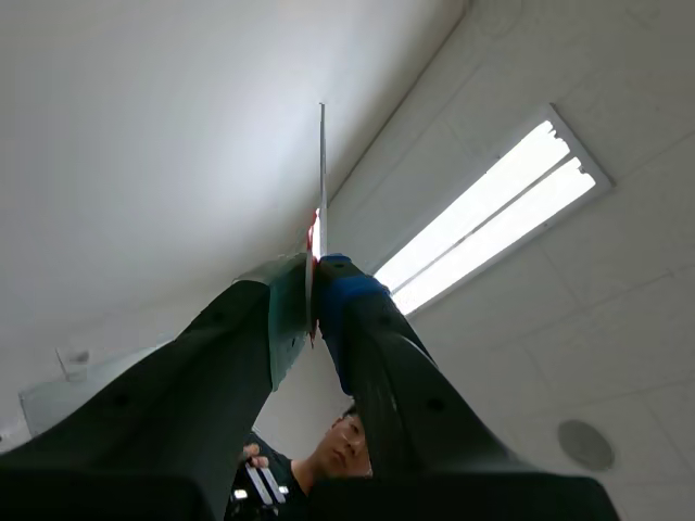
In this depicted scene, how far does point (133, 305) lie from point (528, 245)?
6.266 ft

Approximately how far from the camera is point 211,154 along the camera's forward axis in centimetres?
146.2

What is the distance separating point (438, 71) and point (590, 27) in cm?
52.4

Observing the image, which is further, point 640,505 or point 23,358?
point 23,358

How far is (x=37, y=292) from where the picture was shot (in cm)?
168.5

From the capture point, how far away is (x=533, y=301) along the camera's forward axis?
55.25 inches

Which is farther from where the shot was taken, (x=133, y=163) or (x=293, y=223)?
(x=293, y=223)

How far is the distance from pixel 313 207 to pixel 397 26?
102.8 cm

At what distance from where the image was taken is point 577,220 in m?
1.221

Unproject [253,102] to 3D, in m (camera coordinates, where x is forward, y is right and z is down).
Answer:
(1.336, -0.318, -0.491)

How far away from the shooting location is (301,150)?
1.678 meters

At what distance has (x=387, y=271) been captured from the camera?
1.973 m

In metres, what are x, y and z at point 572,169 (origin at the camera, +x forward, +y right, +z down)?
(1.196, 0.620, -0.250)

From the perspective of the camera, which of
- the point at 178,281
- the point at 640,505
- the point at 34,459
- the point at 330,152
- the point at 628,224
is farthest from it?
the point at 178,281

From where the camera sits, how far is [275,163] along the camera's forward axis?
168.2 cm

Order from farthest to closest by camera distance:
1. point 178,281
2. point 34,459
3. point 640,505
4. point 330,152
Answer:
point 178,281 > point 330,152 > point 640,505 > point 34,459

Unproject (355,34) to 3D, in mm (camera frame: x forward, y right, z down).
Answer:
(1281, 4, -680)

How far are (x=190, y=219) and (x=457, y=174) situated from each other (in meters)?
1.083

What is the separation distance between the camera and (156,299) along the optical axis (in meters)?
2.250

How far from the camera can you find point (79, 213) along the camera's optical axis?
1405 millimetres

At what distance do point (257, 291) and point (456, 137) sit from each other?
1513 mm

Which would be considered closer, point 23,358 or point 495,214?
point 495,214

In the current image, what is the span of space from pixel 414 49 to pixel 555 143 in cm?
59.8
